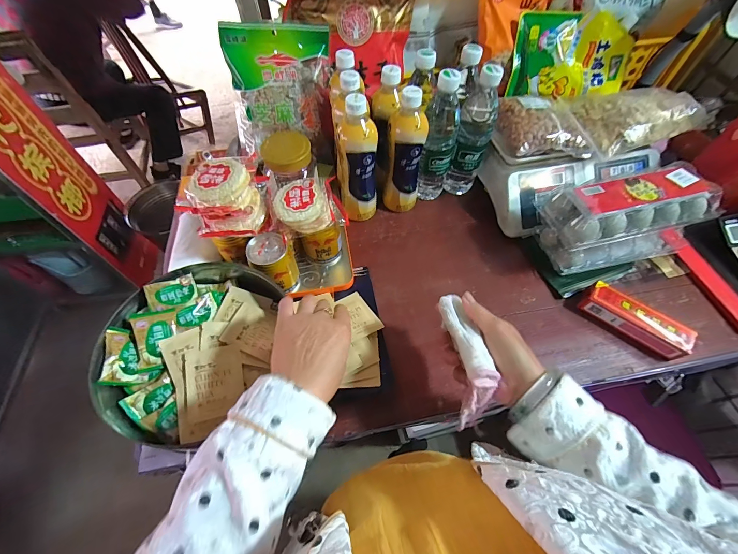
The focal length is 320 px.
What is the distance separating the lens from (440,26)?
58.2 cm

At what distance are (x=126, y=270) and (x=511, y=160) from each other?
4.424ft

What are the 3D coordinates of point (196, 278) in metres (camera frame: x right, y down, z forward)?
(-0.242, 0.002, 0.444)

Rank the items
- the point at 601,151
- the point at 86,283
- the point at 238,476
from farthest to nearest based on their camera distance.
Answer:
the point at 86,283 → the point at 601,151 → the point at 238,476

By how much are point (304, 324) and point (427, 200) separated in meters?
0.391

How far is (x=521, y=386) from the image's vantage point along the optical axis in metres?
0.301

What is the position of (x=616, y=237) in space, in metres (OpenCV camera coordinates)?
(0.342, -0.055, 0.436)

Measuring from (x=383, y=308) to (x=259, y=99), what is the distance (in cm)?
41.1

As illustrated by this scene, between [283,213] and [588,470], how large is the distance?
1.375 feet

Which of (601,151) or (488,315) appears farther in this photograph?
(601,151)

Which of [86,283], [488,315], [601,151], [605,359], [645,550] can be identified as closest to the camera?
[645,550]

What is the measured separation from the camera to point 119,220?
117.3 centimetres

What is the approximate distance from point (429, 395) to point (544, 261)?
0.952 ft

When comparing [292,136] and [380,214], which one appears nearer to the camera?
[292,136]

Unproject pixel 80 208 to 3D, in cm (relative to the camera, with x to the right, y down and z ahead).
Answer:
(-92.1, -21.9, 101.2)

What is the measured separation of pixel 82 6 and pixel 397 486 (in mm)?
1794

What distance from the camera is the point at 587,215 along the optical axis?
0.415 meters

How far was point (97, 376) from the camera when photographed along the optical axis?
35.0cm

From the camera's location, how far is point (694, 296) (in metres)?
0.465

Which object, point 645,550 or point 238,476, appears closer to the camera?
point 645,550

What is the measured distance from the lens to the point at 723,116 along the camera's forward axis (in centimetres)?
61.9

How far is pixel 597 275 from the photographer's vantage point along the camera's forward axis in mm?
494

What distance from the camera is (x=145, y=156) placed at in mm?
1528
